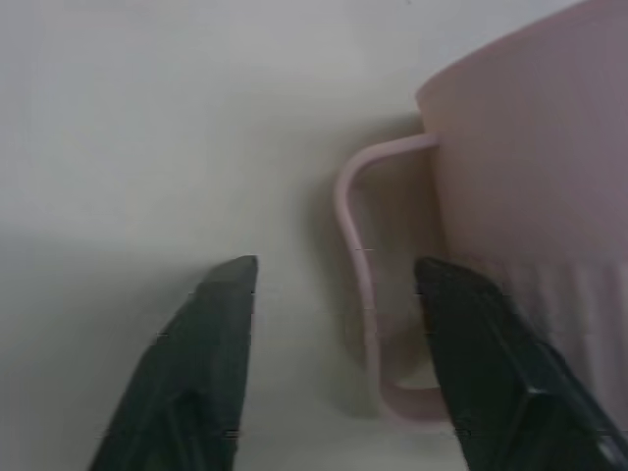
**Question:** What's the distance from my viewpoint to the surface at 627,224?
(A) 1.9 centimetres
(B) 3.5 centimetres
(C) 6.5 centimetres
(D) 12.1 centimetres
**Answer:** C

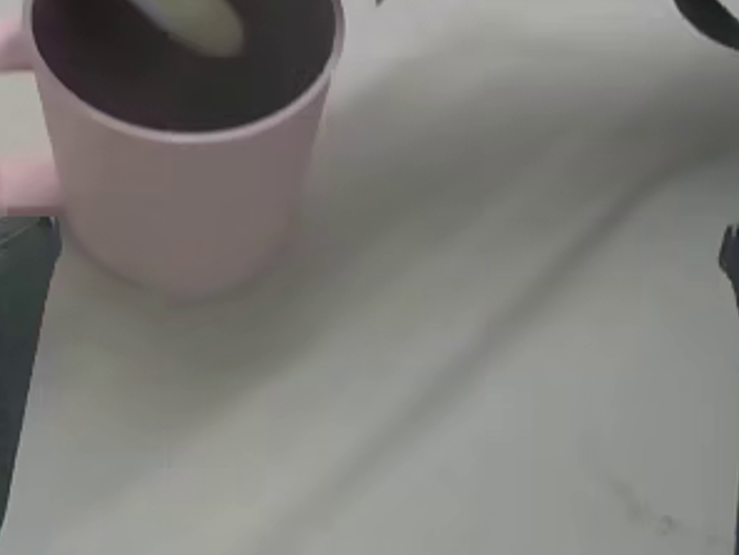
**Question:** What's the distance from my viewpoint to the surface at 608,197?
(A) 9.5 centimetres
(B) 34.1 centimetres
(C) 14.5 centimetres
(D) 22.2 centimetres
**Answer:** B

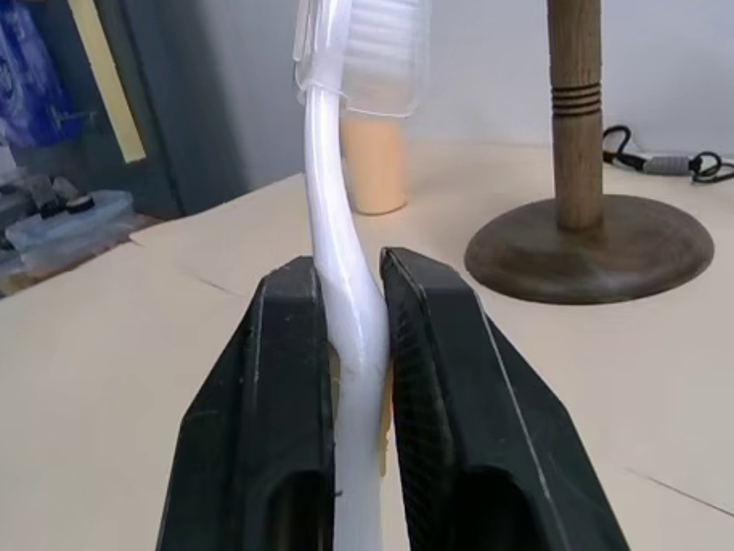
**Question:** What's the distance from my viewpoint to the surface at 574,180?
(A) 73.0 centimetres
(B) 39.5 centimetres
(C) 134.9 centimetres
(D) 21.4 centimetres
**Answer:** B

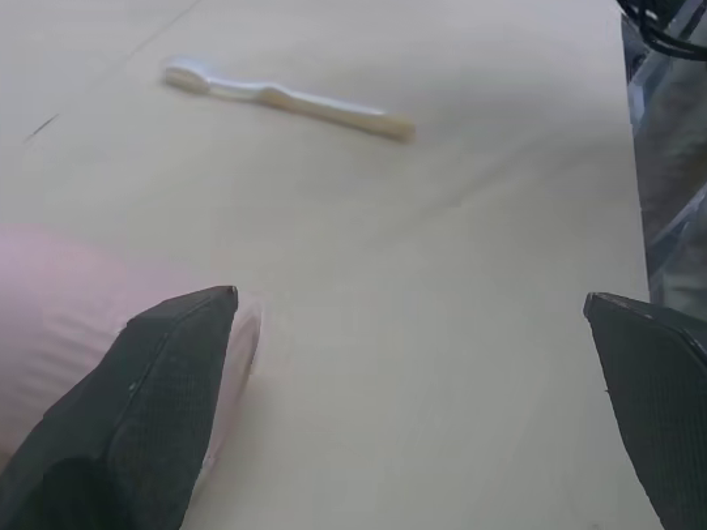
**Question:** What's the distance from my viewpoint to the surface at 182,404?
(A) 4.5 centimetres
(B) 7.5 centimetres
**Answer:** B

